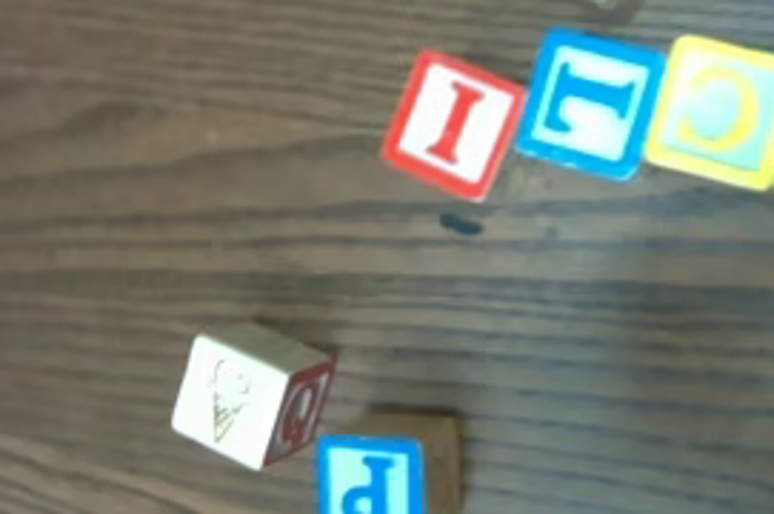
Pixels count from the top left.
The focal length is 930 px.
How far does the camera sit from the white-and-red printed wooden cube located at x=464, y=104?
Options: 109 mm | 225 mm
=> 225 mm
Please work out how wide the white-and-red printed wooden cube located at x=464, y=104 is.
Options: 111 mm | 57 mm | 29 mm
=> 29 mm
